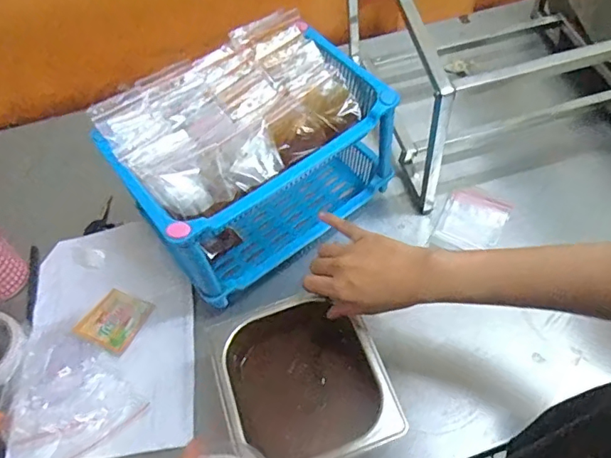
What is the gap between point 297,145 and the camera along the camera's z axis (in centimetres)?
61.4

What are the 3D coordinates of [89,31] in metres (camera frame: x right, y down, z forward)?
(-0.775, -0.712, 1.932)

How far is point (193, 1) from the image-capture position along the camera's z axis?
75.10 inches

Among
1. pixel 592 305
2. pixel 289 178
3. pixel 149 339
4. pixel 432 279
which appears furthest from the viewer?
pixel 149 339

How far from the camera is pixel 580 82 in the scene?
73.4cm

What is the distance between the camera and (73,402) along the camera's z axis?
62.1 cm

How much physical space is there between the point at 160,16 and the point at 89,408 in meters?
1.700

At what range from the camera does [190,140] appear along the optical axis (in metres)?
0.601

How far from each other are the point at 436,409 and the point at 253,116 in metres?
0.407

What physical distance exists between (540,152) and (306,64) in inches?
14.61

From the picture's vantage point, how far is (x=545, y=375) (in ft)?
2.061

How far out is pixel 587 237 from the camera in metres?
0.728

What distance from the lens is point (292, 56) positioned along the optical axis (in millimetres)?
675

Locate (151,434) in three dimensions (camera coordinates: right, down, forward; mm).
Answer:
(-176, 236, 609)

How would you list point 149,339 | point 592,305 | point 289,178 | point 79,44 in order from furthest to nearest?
point 79,44 > point 149,339 > point 289,178 > point 592,305

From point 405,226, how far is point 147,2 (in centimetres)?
163.0

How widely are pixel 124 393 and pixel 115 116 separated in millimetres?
325

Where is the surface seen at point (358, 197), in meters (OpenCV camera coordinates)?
(0.073, -0.044, 0.716)

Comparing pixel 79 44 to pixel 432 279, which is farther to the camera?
pixel 79 44

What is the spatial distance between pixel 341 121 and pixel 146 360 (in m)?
0.379

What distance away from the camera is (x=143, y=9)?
1.955m

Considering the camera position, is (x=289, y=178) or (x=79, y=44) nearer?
(x=289, y=178)

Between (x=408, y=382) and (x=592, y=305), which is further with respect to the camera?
(x=408, y=382)
